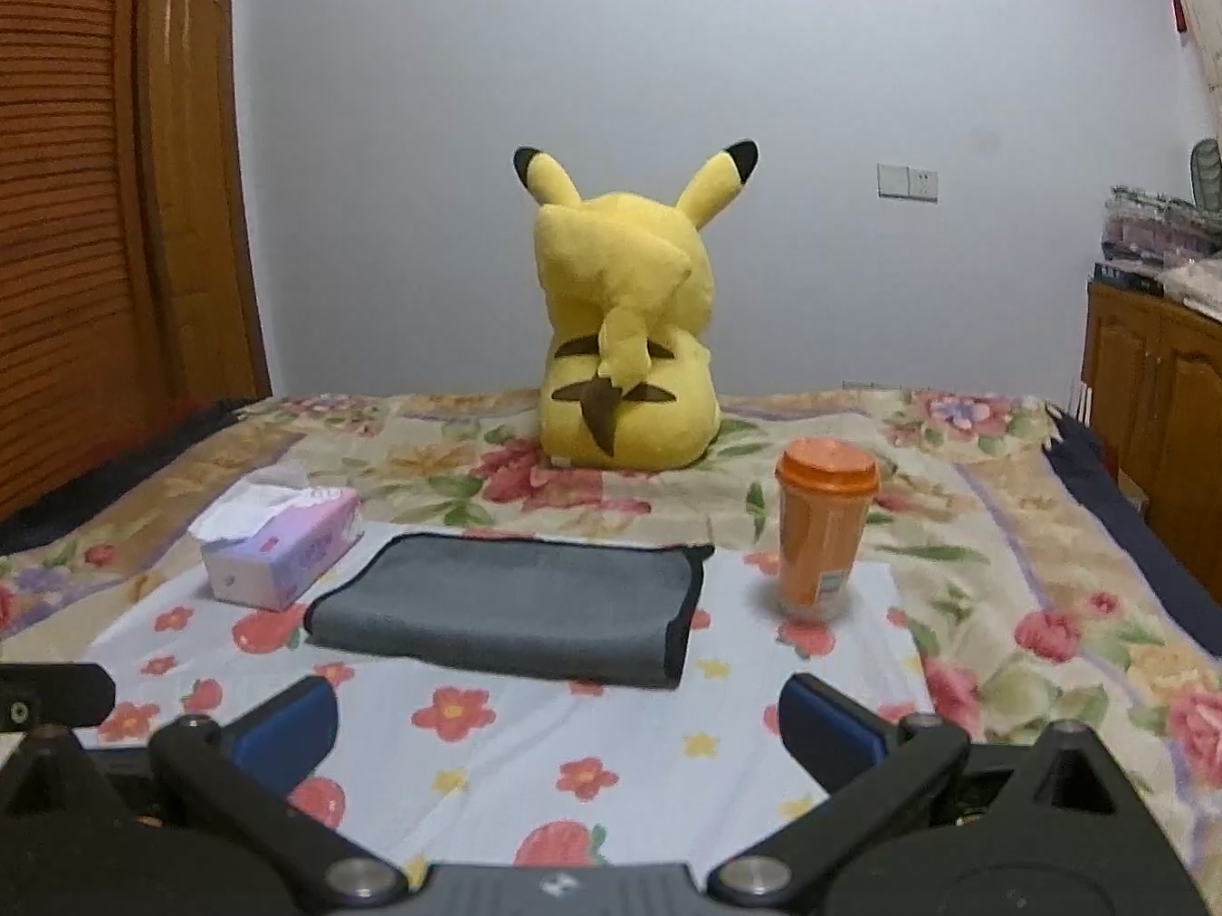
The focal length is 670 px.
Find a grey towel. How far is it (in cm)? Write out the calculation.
Position in the image: (491, 605)
Edges: (316, 600), (691, 617)
Apparent size = √((691 - 316)² + (617 - 600)²) = 375 px
Real size ≈ 30.1 cm
Depth = focal length · real size / apparent size = 670 · 30.1 / 375 = 53.8 cm
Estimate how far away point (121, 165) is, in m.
0.810
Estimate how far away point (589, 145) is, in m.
1.574
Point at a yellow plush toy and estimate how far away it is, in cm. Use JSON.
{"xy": [626, 278], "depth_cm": 73.3}
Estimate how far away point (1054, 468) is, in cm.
77.5
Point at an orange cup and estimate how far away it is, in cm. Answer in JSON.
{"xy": [827, 479], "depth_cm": 45.5}
